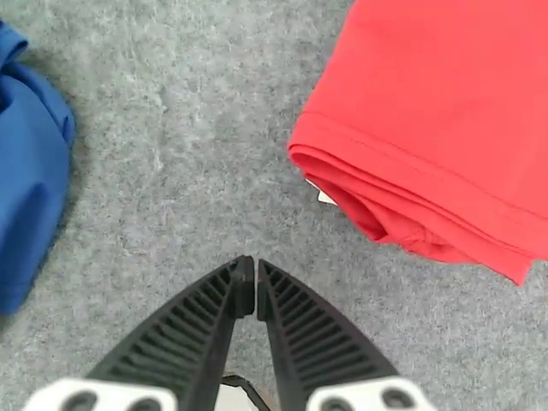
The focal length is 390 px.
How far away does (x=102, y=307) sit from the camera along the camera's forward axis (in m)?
0.227

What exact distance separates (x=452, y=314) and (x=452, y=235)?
10.6 centimetres

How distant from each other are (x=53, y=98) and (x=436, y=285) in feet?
0.833

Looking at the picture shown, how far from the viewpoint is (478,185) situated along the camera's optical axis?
0.576ft

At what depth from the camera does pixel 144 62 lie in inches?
9.09

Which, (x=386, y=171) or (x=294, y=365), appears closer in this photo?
(x=294, y=365)

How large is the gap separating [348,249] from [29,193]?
17.9cm

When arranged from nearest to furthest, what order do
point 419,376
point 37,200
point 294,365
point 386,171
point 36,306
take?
point 294,365 → point 386,171 → point 37,200 → point 36,306 → point 419,376

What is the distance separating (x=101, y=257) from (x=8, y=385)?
9.0 cm

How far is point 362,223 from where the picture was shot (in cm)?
19.3

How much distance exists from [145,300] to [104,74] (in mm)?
136

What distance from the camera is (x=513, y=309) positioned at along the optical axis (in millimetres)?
260

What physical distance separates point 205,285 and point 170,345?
0.029m

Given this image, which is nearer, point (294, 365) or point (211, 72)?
point (294, 365)

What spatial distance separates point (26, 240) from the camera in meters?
0.205

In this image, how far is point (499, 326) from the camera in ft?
0.851

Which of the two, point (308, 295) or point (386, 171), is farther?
point (386, 171)

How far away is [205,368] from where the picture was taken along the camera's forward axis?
8.8 cm

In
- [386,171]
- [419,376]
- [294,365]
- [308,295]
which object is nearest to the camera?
[294,365]

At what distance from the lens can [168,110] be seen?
0.233 m

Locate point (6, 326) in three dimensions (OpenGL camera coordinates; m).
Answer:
(-0.158, -0.069, -0.220)

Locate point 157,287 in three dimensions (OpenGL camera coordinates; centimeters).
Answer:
(-7.5, -4.9, -23.1)

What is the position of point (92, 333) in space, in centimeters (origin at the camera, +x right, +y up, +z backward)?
(-11.0, -7.4, -22.6)
